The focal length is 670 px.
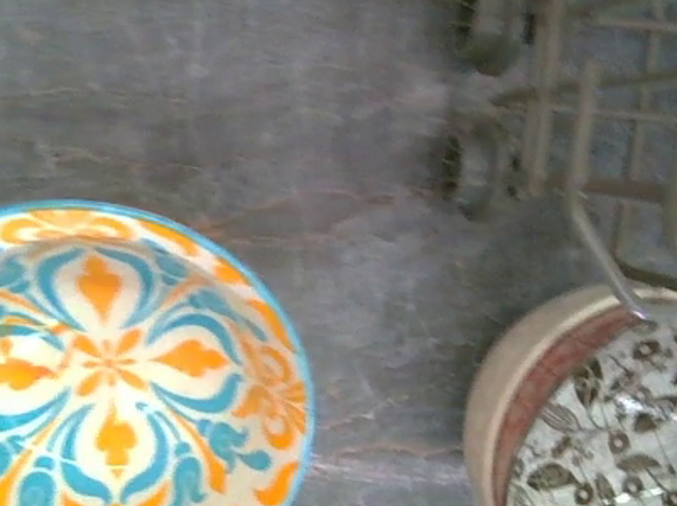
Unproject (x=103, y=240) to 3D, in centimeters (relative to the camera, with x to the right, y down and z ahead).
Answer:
(-6.4, -0.3, 18.5)

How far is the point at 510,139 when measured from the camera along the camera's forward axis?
25.1cm

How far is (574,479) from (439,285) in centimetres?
9.3

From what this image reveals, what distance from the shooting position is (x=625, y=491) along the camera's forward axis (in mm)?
253

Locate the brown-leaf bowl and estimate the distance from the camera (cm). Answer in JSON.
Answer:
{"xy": [652, 417], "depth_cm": 25.3}

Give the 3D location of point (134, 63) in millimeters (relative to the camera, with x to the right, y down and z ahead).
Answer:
(-69, -64, 231)

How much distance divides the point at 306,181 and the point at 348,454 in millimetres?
112

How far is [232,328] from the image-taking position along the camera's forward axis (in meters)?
0.209

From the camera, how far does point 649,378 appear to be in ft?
0.817

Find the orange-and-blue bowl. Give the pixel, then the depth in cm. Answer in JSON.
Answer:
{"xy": [70, 385], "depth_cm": 21.7}

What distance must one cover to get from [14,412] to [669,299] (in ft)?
0.682

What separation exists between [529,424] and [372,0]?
15.7cm

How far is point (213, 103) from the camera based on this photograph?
0.238 m

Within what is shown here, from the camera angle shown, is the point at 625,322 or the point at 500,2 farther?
the point at 500,2

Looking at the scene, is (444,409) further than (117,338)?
Yes

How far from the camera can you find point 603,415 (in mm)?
254

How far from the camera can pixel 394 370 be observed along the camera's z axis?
26.7 centimetres

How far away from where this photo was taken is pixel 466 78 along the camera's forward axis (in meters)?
0.257

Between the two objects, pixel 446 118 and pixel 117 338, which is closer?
pixel 117 338
